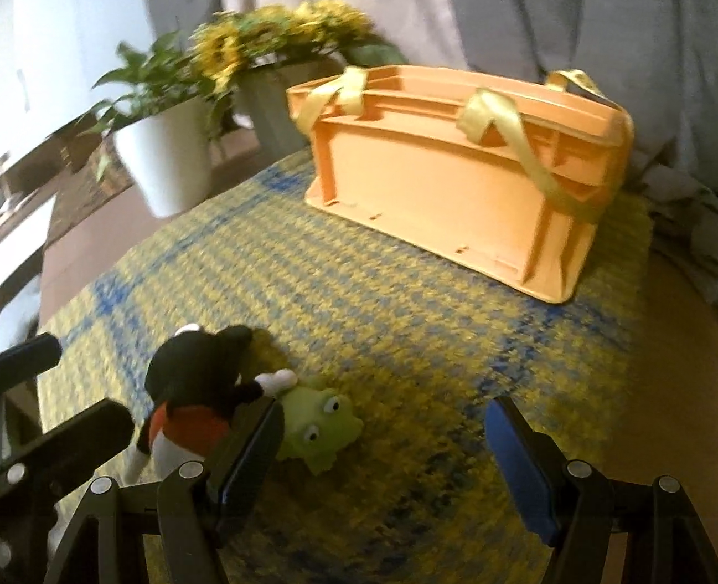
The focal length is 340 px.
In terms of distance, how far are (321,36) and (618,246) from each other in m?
0.47

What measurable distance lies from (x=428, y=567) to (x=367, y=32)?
616 mm

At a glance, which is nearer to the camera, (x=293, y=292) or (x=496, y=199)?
(x=496, y=199)

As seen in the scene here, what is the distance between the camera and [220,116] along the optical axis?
0.42m

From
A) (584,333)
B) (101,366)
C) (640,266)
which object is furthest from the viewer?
(640,266)

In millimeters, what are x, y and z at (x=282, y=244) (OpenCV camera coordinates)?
(-77, -48, 337)

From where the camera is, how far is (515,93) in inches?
11.82

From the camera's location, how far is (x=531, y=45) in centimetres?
29.2

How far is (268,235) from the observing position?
352 mm

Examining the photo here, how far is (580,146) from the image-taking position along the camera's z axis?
0.16 meters

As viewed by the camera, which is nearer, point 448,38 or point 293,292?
point 293,292

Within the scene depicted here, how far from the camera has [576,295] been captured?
0.25 metres

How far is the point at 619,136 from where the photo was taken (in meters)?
0.16

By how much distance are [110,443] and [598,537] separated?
13.3cm

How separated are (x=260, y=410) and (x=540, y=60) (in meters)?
0.46

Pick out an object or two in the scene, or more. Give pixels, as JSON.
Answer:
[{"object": "smooth wooden counter", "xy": [711, 370]}]

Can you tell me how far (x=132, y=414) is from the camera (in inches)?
8.13

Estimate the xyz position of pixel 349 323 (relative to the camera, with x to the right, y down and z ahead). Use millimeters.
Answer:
(-7, 23, 254)
